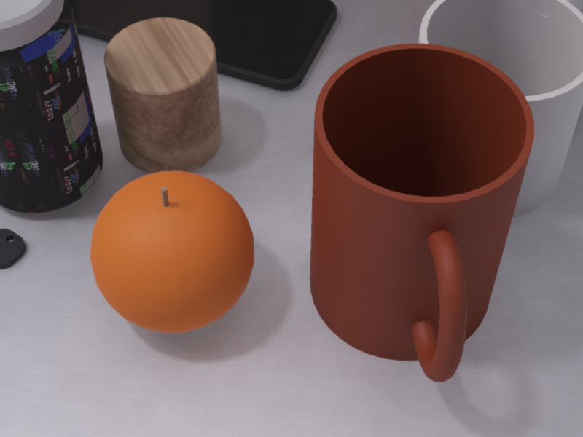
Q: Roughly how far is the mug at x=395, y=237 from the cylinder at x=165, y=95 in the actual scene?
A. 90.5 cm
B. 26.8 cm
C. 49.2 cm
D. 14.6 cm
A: D
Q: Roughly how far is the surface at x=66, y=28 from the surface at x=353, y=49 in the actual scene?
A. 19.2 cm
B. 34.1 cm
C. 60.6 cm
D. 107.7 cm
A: A
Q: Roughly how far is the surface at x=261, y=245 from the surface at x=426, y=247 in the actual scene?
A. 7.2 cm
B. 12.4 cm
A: B
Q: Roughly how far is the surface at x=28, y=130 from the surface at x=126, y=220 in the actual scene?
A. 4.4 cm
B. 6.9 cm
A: B
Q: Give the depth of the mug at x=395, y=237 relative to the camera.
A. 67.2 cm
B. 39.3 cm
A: B
